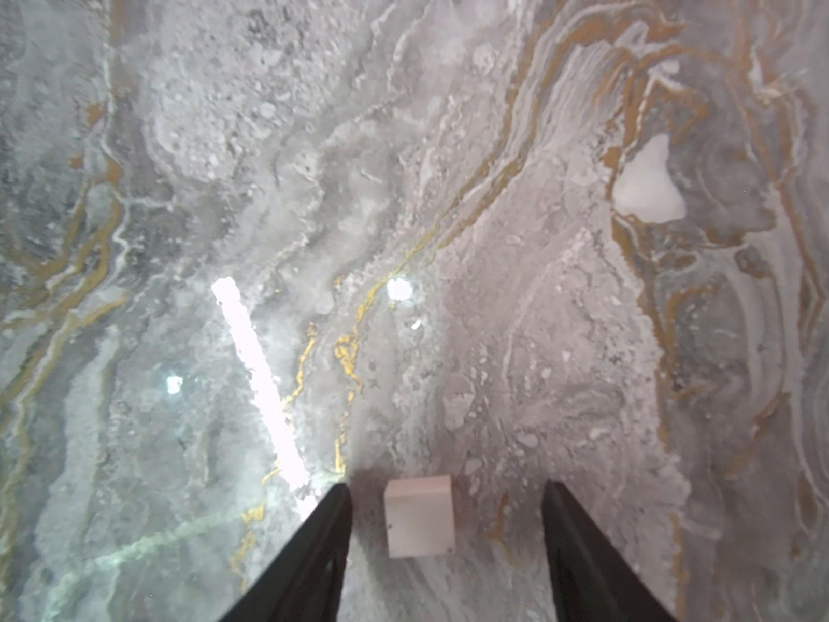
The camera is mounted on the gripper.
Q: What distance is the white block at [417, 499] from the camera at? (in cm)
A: About 9.3 cm.
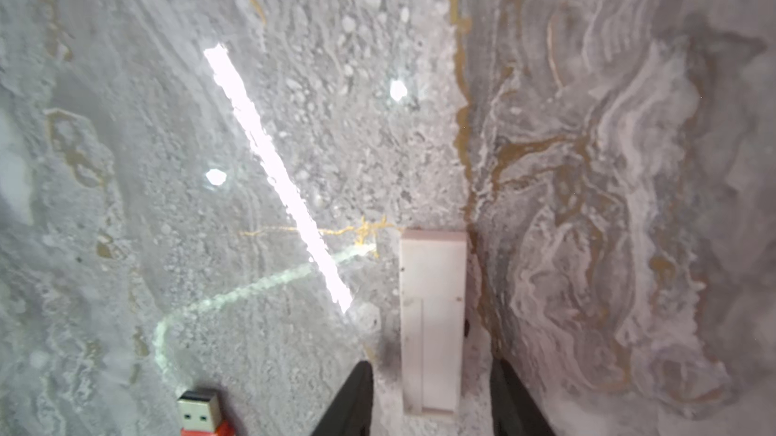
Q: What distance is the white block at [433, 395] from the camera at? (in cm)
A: About 9.7 cm.
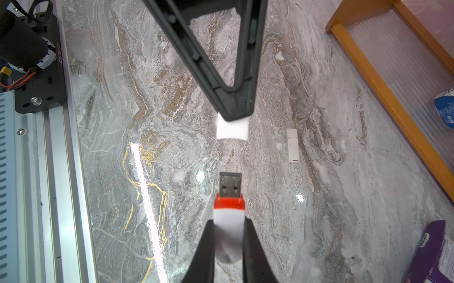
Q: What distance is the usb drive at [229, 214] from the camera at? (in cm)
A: About 8.7 cm.
